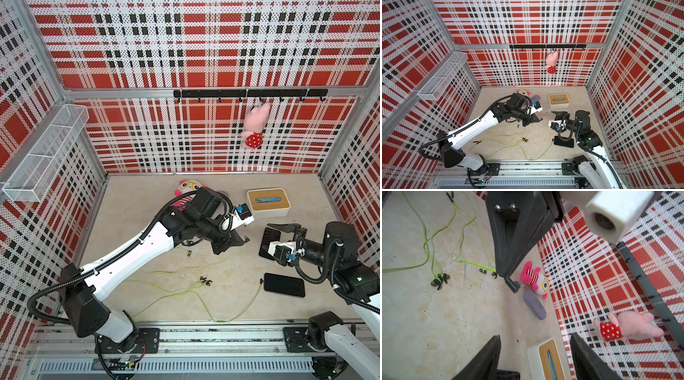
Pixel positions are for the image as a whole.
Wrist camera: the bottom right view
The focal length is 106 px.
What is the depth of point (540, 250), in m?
0.931
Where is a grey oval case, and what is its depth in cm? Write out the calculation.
Pixel: (534, 307)
Endpoints: (526, 291), (544, 318)
Apparent span = √((544 - 526)² + (318 - 291)²) = 32 px
Physical span ≈ 15.7 cm
Depth = focal length × physical span / apparent span = 106 × 15.7 / 32 = 52.0 cm
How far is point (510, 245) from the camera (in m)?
0.110
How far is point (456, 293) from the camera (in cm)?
31.2
